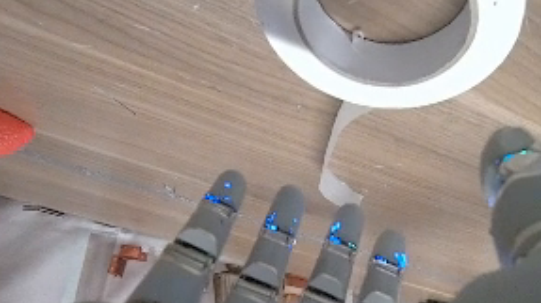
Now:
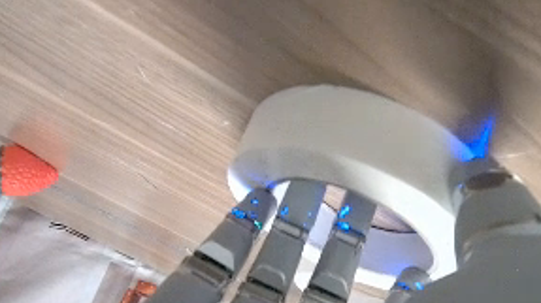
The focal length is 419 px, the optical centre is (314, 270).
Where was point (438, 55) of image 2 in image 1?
out of view
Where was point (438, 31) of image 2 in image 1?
out of view
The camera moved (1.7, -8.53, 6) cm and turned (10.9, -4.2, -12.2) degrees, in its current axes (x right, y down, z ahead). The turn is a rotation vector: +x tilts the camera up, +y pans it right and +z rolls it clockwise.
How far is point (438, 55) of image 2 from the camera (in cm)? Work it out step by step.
In image 1: out of view, so can't triangulate
Depth by eye ≈ 8.1 cm
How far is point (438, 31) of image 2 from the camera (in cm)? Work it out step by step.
In image 1: out of view, so can't triangulate
Depth by eye ≈ 7.7 cm
